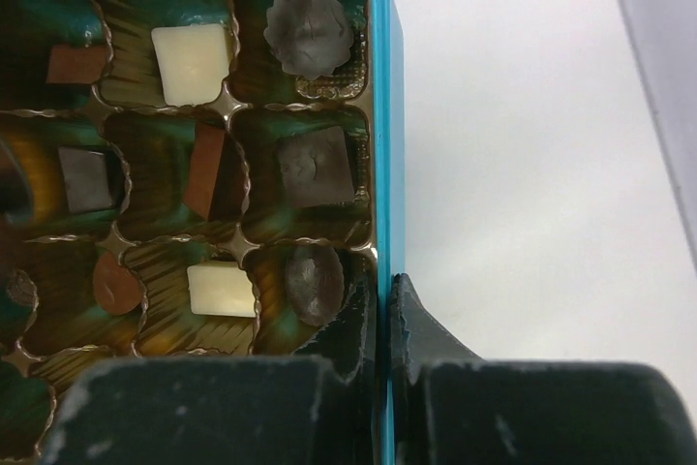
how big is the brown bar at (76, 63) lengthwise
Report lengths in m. approximately 0.021 meters
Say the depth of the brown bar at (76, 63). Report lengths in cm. approximately 15.4 centimeters
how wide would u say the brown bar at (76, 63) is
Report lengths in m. approximately 0.013 meters
